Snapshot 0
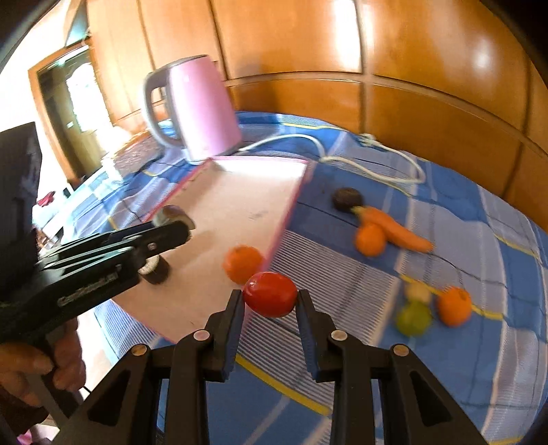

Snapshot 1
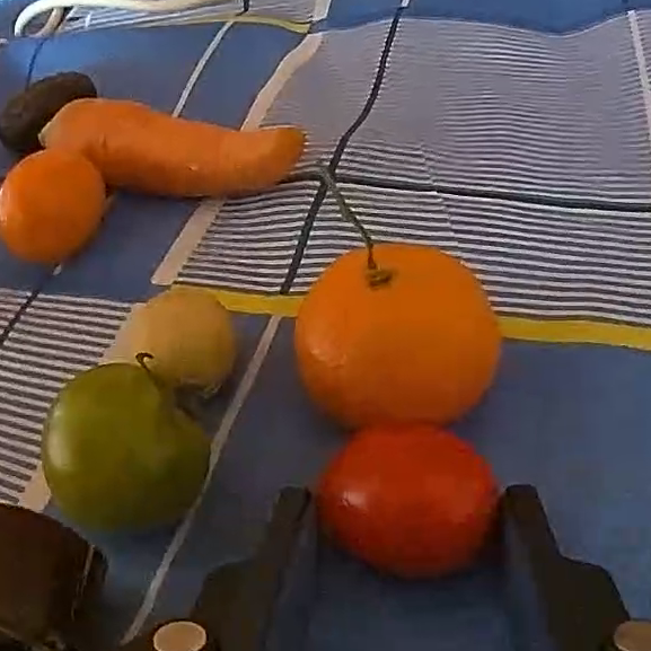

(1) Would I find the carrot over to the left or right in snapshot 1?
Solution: left
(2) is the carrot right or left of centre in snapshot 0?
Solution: right
